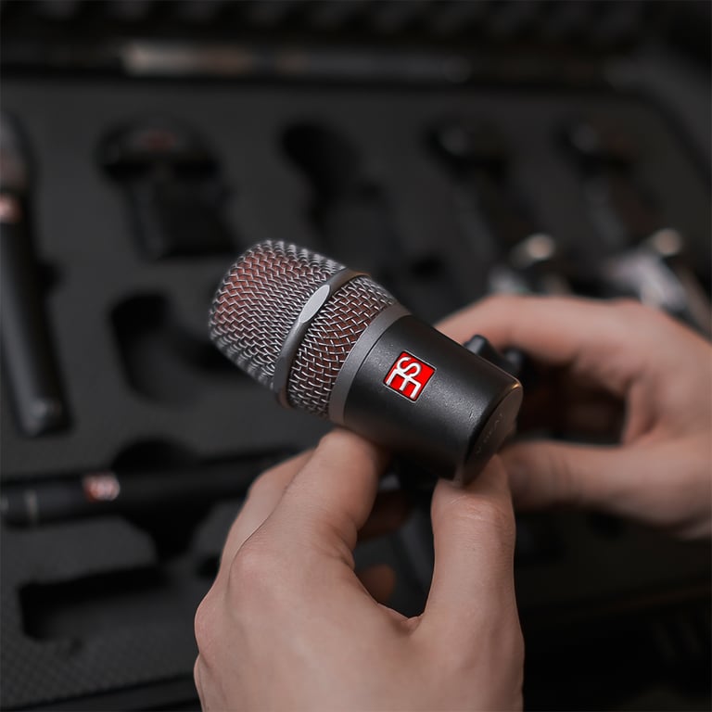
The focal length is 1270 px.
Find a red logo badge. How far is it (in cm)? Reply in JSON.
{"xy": [409, 375], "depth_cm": 41.3}
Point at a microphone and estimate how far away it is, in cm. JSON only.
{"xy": [362, 361], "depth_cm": 41.5}
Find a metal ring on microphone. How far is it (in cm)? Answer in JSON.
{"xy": [302, 328], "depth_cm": 41.5}
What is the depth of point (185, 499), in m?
0.56
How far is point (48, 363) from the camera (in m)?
0.57
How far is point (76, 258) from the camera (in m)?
0.62
